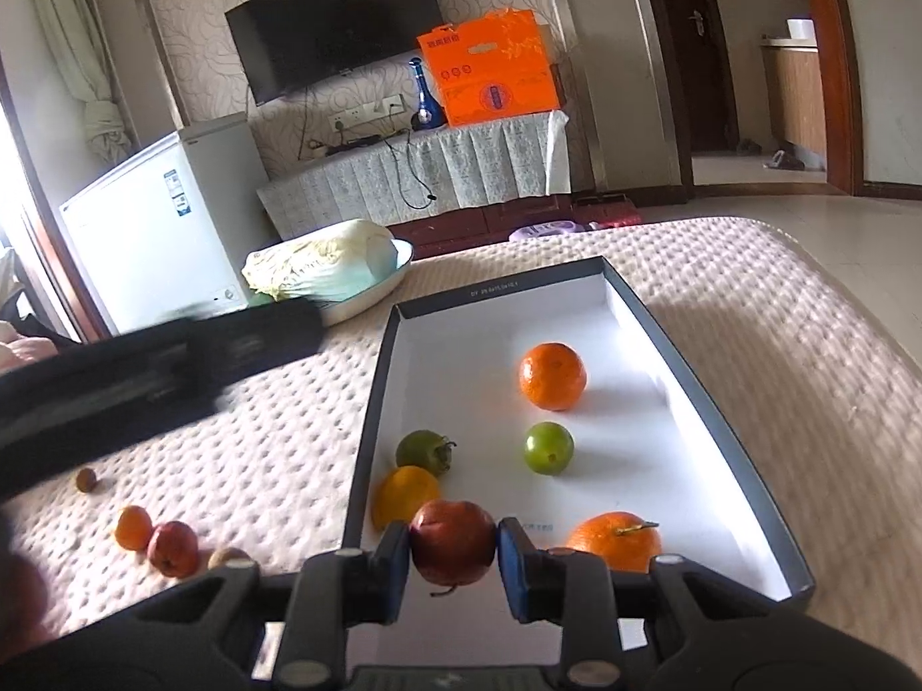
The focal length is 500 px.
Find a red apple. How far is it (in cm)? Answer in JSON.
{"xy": [453, 549], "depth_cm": 12.0}
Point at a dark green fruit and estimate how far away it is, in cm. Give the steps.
Pixel: (422, 450)
Edges: (397, 445), (451, 457)
Span in the image = √((451 - 397)² + (457 - 445)²) = 55 px
Physical span ≈ 3.1 cm
Depth = focal length × physical span / span in the image = 500 × 3.1 / 55 = 28.2 cm
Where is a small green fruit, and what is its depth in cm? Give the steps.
Pixel: (548, 447)
Edges: (543, 474), (555, 423)
Span in the image = √((555 - 543)² + (474 - 423)²) = 52 px
Physical span ≈ 2.7 cm
Depth = focal length × physical span / span in the image = 500 × 2.7 / 52 = 26.0 cm
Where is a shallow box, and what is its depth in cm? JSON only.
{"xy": [675, 353], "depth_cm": 24.5}
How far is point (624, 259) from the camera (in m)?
0.452
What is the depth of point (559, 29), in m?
1.542
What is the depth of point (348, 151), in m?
1.823
